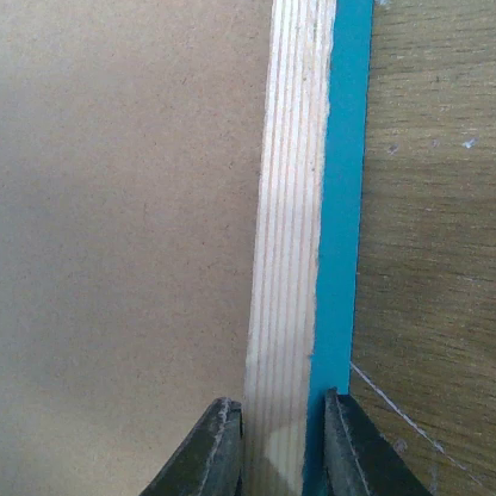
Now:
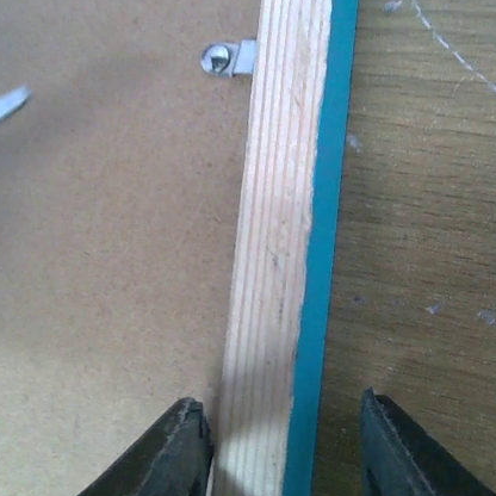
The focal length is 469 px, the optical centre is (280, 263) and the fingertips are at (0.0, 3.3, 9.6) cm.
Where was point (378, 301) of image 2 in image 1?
[414, 146]
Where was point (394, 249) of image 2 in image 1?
[426, 93]
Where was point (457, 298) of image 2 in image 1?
[493, 128]
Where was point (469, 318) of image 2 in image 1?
out of view
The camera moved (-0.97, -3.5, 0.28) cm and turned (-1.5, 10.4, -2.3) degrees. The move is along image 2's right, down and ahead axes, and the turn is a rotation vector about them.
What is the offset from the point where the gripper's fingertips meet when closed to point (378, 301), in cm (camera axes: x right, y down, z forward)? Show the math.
Same point in image 1: (414, 146)
Lens distortion: small
Corrected for the turn = (414, 146) rotated by (1.5, -10.4, 2.3) degrees = (331, 141)
Disparity in y = 141 - 301 = -160 px
Pixels from centre = 141 - 263 = -122 px
Depth = (focal length · move down - pixels from centre · move ahead) / disparity = (469 · (-3.5) - (-122) · 0.28) / (-160) = (-1641.5 - (-34.16)) / (-160) = -1607.34 / (-160) = 10.0 cm
Right of the camera = (x - centre x) · depth / focal length = (378 - 280) · 10.0 / 469 = 2.1 cm
Down from the camera = (y - centre y) · depth / focal length = (301 - 263) · 10.0 / 469 = 0.8 cm
Offset = (right, down, depth) - fingertips = (2.1, 0.8, 10.0) - (0.0, 3.3, 9.6) = (2.1, -2.5, 0.4) cm
Would closing now pinch that exact spot? no
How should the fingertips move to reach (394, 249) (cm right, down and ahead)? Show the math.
Same point in image 1: (426, 93)
Lens distortion: small
Corrected for the turn = (426, 93) rotated by (1.5, -10.4, 2.3) degrees = (344, 90)
Disparity in y = 90 - 249 = -159 px
Pixels from centre = 90 - 263 = -173 px
Depth = (focal length · move down - pixels from centre · move ahead) / disparity = (469 · (-3.5) - (-173) · 0.28) / (-159) = (-1641.5 - (-48.44)) / (-159) = -1593.06 / (-159) = 10.0 cm
Right of the camera = (x - centre x) · depth / focal length = (394 - 280) · 10.0 / 469 = 2.4 cm
Down from the camera = (y - centre y) · depth / focal length = (249 - 263) · 10.0 / 469 = -0.3 cm
Offset = (right, down, depth) - fingertips = (2.4, -0.3, 10.0) - (0.0, 3.3, 9.6) = (2.4, -3.6, 0.4) cm
Would closing now pinch that exact spot? no
